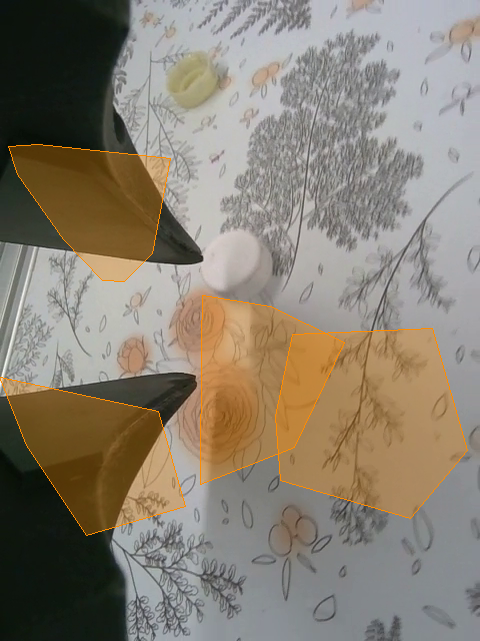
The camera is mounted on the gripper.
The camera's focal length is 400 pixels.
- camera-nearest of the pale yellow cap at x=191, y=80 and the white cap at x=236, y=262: the white cap
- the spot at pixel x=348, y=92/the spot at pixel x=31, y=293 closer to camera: the spot at pixel x=348, y=92
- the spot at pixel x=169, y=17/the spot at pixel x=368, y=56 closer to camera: the spot at pixel x=368, y=56
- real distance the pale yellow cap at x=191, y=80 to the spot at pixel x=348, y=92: 10.8 centimeters
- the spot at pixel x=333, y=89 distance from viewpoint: 18.5 centimeters
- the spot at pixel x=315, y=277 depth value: 15.8 centimeters
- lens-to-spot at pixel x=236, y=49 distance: 23.2 centimeters
